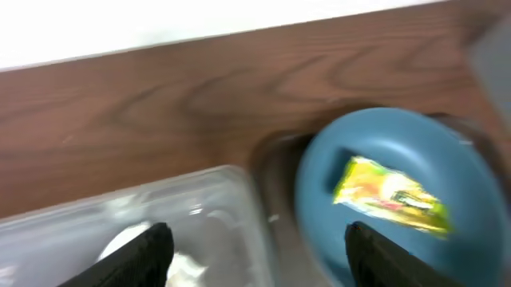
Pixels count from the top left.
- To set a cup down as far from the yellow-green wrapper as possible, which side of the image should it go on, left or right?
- left
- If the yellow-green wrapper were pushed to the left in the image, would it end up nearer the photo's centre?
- yes
